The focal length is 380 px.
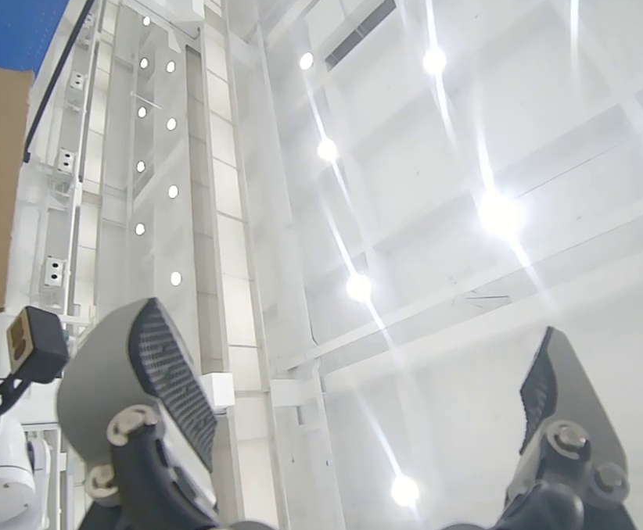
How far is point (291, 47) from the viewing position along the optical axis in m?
9.601

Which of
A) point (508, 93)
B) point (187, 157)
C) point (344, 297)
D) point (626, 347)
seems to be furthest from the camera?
point (187, 157)

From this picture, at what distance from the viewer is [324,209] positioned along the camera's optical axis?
27.318ft

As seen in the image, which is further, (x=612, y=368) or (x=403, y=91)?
(x=403, y=91)

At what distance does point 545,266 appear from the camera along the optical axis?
550.5 centimetres

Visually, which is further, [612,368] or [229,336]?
[229,336]

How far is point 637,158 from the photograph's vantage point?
16.034 feet

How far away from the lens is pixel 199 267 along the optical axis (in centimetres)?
909.0

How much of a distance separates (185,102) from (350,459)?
9447mm

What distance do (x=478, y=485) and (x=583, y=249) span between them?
402.8cm

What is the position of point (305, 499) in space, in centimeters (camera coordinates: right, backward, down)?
(-36.9, -742.2, 499.5)

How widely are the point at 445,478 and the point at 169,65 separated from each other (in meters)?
12.038

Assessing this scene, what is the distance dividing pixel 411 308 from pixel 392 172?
2690mm

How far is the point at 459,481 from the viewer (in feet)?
18.483

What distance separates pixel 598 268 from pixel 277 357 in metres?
6.407

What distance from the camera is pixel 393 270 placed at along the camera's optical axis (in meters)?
7.141

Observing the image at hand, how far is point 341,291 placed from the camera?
25.560 ft

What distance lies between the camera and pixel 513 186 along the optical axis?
5938mm

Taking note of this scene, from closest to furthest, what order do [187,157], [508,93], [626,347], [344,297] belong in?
[626,347] → [508,93] → [344,297] → [187,157]

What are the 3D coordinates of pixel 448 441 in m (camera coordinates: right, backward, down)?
(2.147, -5.869, 2.980)

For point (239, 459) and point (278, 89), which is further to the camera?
point (278, 89)

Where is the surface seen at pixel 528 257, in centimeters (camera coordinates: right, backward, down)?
(324.3, -565.1, -13.2)

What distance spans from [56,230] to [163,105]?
4320 mm
